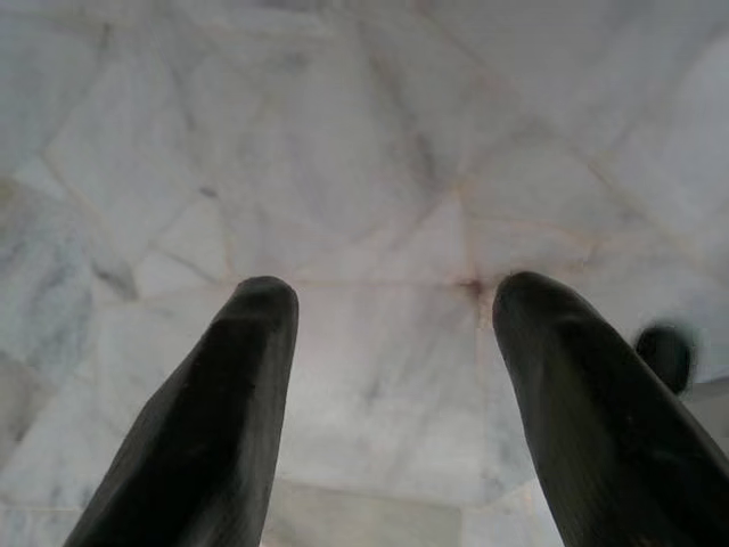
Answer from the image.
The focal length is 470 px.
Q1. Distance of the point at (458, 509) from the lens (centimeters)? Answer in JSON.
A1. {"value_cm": 64.8}

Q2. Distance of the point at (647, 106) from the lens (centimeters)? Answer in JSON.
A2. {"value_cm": 58.9}

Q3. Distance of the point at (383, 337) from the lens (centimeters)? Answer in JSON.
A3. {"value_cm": 68.1}

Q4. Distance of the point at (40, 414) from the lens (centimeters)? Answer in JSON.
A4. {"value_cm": 89.5}

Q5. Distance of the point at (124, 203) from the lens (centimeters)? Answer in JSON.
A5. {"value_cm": 84.7}

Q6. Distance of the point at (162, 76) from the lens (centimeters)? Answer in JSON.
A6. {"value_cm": 83.4}

